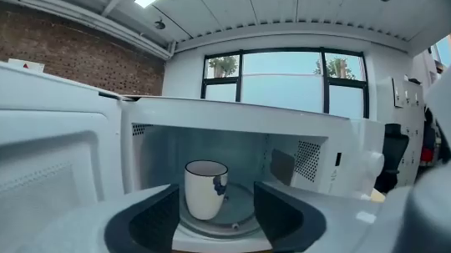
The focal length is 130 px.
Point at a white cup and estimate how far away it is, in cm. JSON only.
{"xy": [205, 177], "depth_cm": 19.2}
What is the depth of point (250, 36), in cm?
205.9
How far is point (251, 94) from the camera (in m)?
2.40
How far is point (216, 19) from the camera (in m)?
1.93
